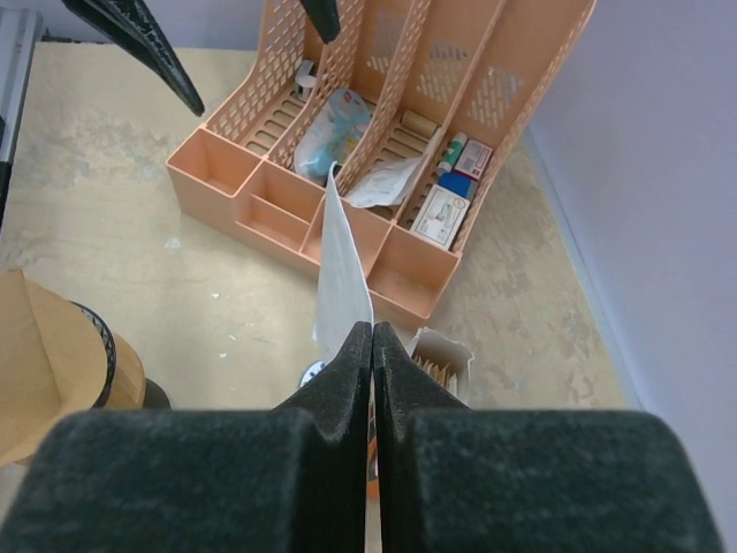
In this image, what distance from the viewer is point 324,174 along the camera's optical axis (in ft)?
1.886

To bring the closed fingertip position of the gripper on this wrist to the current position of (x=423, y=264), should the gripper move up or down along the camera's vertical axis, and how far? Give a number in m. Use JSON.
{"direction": "up", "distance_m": 0.037}

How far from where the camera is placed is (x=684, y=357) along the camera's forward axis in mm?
515

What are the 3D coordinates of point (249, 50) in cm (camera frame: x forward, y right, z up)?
(71.9, -20.4, 37.2)

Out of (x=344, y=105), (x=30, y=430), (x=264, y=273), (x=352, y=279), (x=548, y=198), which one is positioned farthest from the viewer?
(x=548, y=198)

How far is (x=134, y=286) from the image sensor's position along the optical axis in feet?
1.644

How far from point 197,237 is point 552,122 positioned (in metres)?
0.554

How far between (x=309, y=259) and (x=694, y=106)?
45.4 cm

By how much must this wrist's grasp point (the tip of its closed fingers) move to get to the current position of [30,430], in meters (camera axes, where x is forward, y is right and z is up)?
(0.128, -0.214, -0.076)

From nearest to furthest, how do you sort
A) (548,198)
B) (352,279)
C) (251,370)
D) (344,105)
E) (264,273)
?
(352,279) < (251,370) < (264,273) < (344,105) < (548,198)

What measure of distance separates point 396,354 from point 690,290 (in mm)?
526

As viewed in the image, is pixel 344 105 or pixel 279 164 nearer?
pixel 279 164

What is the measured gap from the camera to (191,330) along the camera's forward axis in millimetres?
492

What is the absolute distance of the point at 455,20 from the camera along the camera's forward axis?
544 mm

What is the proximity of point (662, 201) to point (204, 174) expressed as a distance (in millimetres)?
556

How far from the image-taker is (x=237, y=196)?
48.2 cm

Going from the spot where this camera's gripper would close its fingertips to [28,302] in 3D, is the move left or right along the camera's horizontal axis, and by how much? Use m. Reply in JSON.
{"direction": "left", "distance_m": 0.212}

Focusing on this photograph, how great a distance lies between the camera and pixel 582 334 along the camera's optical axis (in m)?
0.588

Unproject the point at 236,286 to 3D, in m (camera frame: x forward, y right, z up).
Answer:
(0.525, -0.162, -0.004)

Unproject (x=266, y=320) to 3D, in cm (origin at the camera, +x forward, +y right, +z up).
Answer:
(51.3, -12.4, -4.3)

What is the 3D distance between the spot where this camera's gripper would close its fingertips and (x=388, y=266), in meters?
0.418

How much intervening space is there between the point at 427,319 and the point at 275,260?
19.5cm

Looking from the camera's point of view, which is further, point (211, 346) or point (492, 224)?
point (492, 224)

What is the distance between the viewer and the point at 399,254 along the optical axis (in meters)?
0.534

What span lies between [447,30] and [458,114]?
0.120m

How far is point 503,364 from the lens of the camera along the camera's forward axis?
547mm

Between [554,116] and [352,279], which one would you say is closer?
[352,279]
